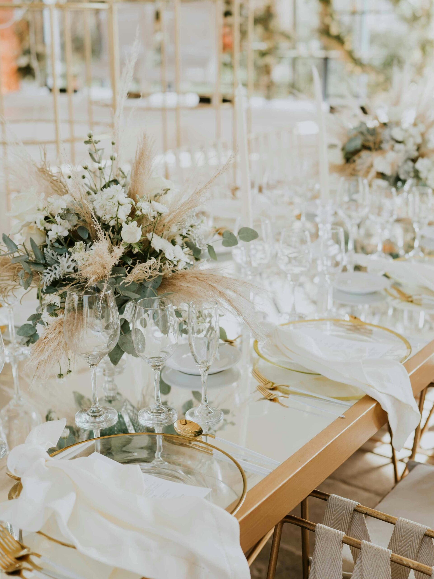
Question: How long is the tall candle at (243, 159) physically (m)? Leave out the unit.
Answer: 0.3

Question: The glass charger plate at (172, 462) or the stemmed wine glass at (92, 342): which one's larger?
Answer: glass charger plate

Question: how long the gold-rimmed charger plate at (341, 332) in real life
(in m) Leave out the unit.
Answer: 0.3

Question: 0.1 m of clearance, enough for the stemmed wine glass at (92, 342)? Return a boolean.
Answer: true

